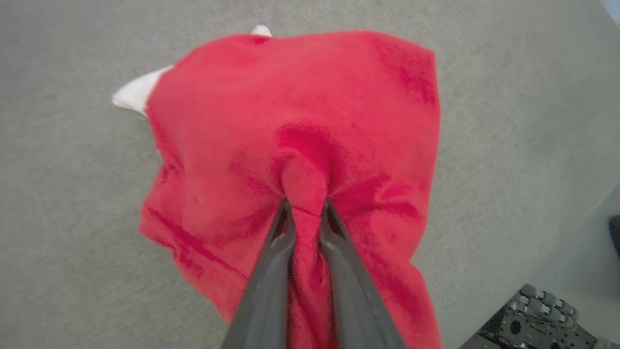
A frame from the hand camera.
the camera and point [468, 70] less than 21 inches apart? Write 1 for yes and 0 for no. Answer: 1
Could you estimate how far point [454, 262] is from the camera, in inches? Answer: 8 inches
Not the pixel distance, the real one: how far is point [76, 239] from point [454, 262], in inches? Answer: 11 inches
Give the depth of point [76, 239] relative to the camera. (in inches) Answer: 6 inches
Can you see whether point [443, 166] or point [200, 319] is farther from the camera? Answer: Point [443, 166]
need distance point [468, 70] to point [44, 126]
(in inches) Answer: 14 inches
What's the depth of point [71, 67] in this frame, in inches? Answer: 7 inches
